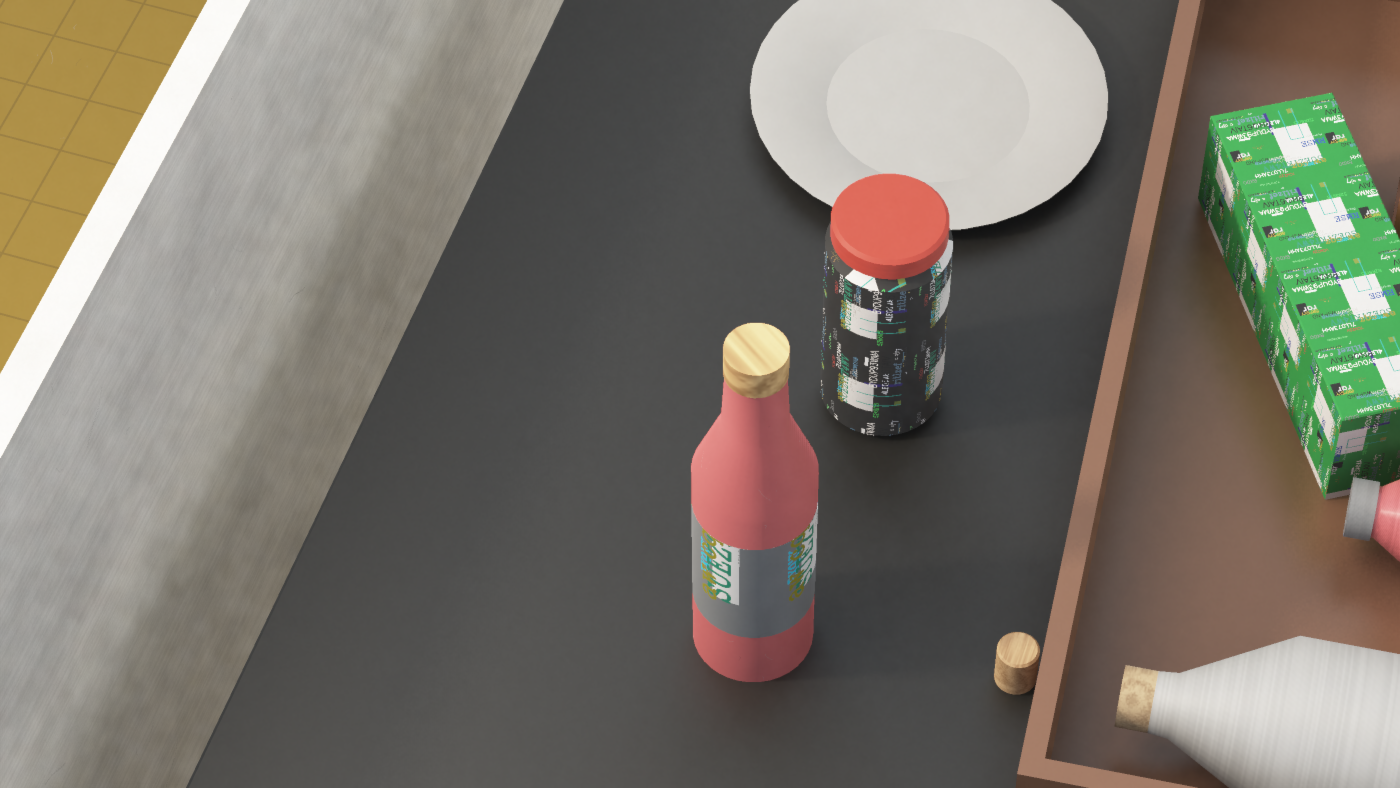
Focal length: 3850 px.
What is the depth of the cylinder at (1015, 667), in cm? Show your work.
Real size: about 3.0 cm
Endpoints: (1013, 693), (1020, 632)
Size in the image = sqrt((1020 - 1013)^2 + (693 - 632)^2) = 61 px
Distance = focal length * real size / size in the image = 3850 * 3.0 / 61 = 189.3 cm
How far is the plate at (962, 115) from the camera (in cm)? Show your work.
Real size: about 19.3 cm
Endpoints: (753, 115), (1106, 115)
Size in the image = 1106 - 753 = 353 px
Distance = focal length * real size / size in the image = 3850 * 19.3 / 353 = 210.5 cm
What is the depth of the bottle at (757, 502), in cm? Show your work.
Real size: about 5.9 cm
Endpoints: (691, 502), (817, 502)
Size in the image = 817 - 691 = 126 px
Distance = focal length * real size / size in the image = 3850 * 5.9 / 126 = 180.3 cm
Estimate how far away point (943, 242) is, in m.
1.885
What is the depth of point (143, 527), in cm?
196.3
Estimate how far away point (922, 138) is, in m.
2.107
